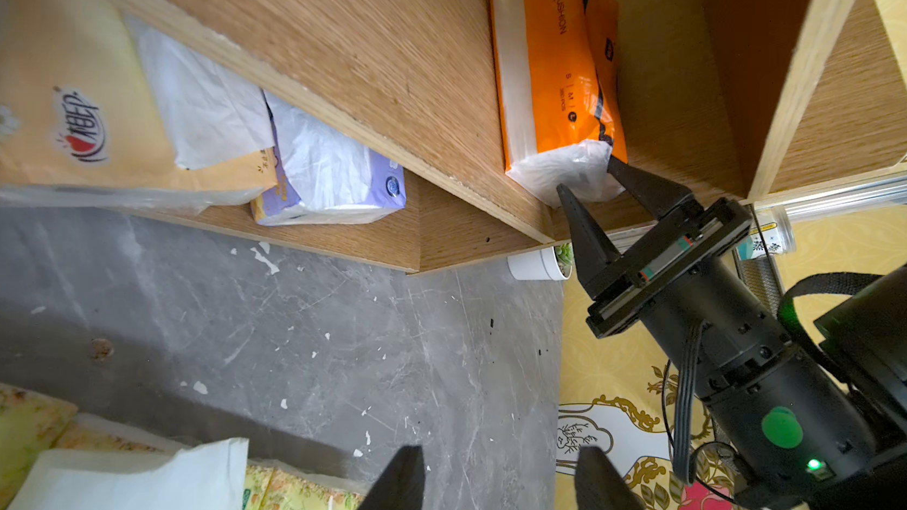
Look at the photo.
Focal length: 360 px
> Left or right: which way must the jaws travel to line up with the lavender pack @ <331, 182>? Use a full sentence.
To reach the lavender pack @ <331, 182>, the hand has to go left.
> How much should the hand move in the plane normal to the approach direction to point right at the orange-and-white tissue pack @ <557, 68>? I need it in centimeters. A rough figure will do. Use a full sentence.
In the end effector's frame, pointing the fingers straight at the orange-and-white tissue pack @ <557, 68> calls for a shift of 4 centimeters right and 9 centimeters up.
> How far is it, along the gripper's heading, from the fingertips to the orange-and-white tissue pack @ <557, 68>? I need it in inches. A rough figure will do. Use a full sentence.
Along the tool axis, the orange-and-white tissue pack @ <557, 68> sits beyond the tool tip by 8 inches.
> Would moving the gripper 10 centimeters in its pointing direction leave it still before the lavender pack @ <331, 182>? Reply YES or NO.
YES.
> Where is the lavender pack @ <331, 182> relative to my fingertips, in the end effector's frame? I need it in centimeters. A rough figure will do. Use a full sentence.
The hand-frame displacement from the fingertips to the lavender pack @ <331, 182> is 10 centimeters left, 3 centimeters up and 15 centimeters forward.
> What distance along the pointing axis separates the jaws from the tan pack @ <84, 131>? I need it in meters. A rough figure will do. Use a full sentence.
To be level with the tan pack @ <84, 131>, the gripper must still advance 0.09 meters.
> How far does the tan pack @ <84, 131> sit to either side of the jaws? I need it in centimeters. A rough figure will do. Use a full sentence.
Relative to the jaws, the side-to-side position of the tan pack @ <84, 131> is 17 centimeters left.
